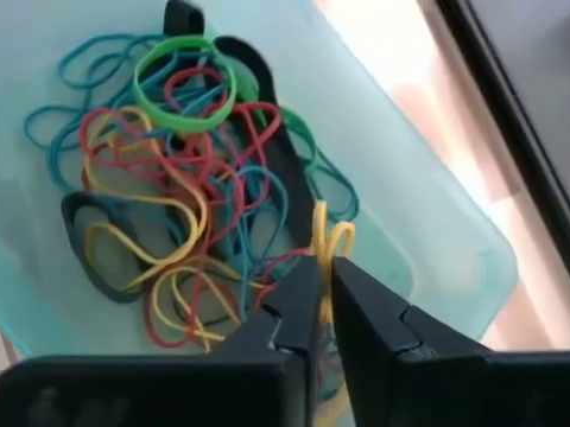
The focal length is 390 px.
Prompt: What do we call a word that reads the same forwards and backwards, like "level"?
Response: A word that reads the same in both directions is called a palindrome.

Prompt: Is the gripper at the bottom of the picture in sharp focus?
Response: No, the dark gripper at the bottom looks blurry.

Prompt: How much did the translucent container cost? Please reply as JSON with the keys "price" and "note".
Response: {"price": null, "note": "The photo doesn't show what the container cost, so I can't tell."}

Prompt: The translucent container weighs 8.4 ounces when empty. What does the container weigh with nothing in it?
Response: 8.4 ounces

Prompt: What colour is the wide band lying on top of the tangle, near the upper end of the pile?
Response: Bright green

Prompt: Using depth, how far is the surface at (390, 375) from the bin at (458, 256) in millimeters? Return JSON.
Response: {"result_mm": 230}

